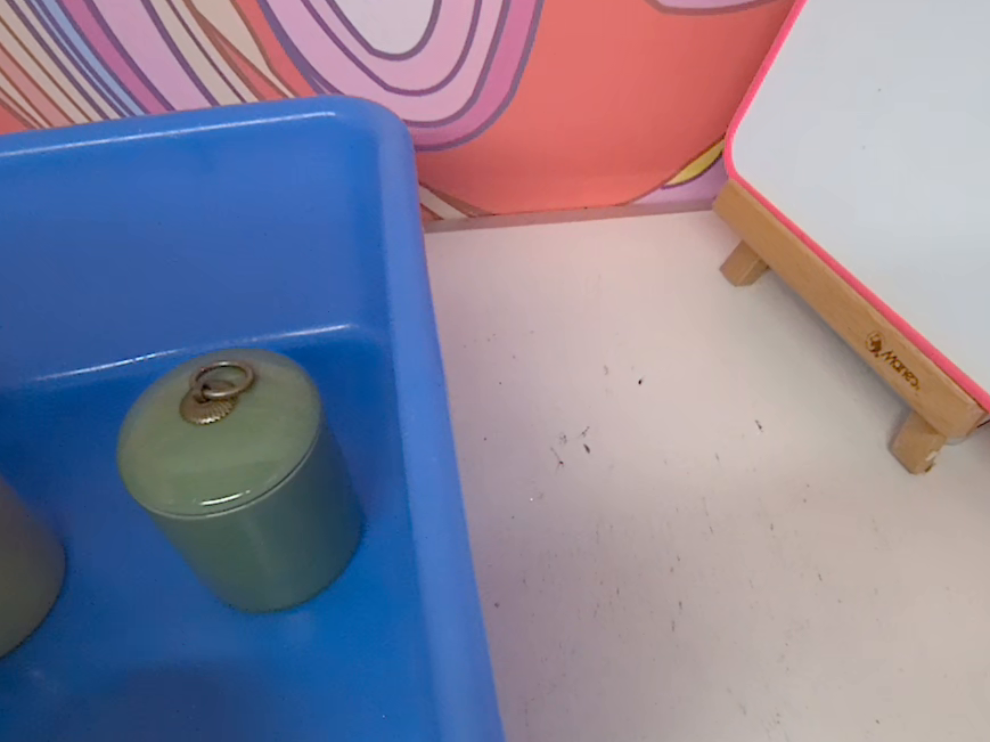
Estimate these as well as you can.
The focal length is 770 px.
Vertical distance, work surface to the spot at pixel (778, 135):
84 mm.
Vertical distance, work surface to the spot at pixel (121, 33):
106 mm.
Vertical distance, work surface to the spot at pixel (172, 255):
57 mm.
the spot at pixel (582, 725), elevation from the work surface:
0 mm.
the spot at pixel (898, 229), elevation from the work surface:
83 mm.
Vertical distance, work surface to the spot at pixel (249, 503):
73 mm.
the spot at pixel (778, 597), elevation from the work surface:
0 mm.
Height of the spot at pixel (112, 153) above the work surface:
112 mm.
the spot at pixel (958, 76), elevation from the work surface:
143 mm.
